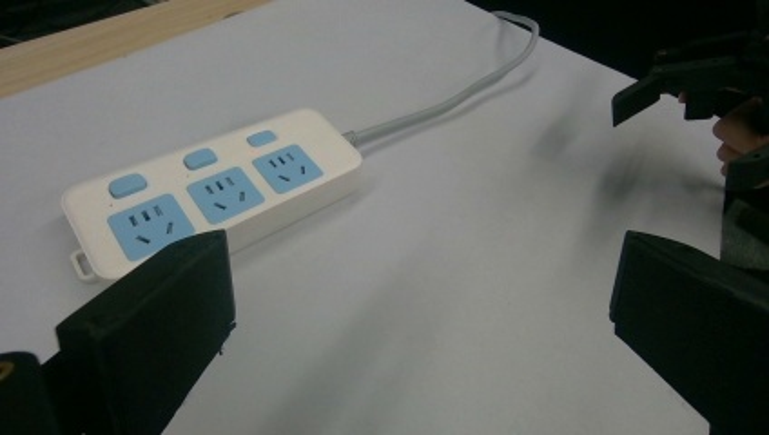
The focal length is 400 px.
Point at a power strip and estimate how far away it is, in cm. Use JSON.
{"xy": [247, 182], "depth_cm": 23.9}
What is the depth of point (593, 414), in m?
0.22
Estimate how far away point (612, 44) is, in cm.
55.3
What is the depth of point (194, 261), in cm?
7.2
